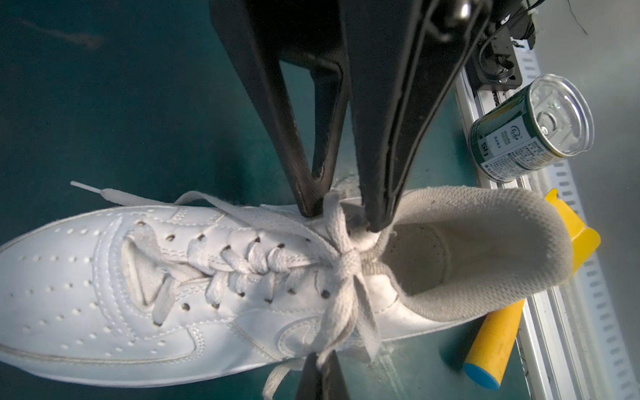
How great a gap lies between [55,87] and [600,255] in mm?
534

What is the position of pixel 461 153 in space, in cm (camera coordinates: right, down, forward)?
(14.7, -4.3, 25.9)

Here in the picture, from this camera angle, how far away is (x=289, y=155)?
95mm

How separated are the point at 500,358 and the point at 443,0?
22.8cm

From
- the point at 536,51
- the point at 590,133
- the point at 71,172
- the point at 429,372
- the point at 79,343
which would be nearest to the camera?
the point at 79,343

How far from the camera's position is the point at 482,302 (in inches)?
4.63

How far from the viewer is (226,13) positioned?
8.1cm

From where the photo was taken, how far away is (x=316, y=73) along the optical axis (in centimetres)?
9.7

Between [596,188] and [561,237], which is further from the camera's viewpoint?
[596,188]

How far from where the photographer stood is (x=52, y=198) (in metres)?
0.158

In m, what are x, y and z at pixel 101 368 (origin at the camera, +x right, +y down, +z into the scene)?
(-0.099, 0.072, 0.106)

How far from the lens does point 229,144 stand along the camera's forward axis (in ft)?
0.648

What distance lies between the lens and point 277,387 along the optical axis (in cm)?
16.2

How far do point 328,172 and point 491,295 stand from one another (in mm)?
99

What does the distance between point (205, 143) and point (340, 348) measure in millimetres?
167

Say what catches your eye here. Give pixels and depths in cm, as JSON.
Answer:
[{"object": "knot", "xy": [347, 258], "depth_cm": 9.0}]

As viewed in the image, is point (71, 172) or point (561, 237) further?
point (71, 172)

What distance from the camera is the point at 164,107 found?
19.2cm
